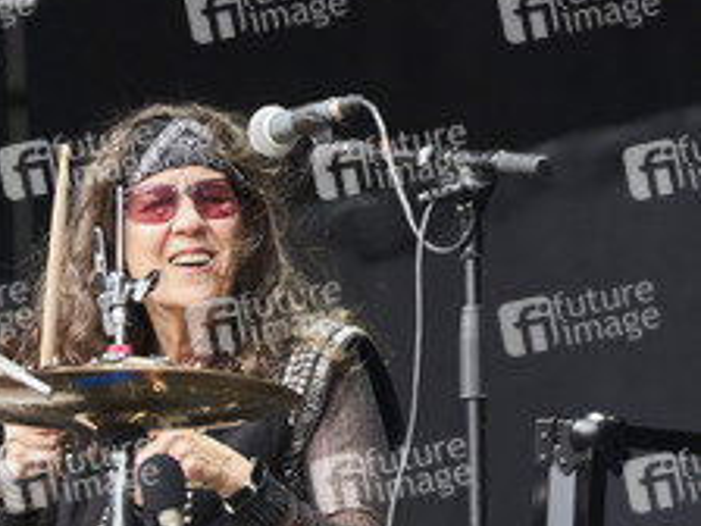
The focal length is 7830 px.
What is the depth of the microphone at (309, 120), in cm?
809.8
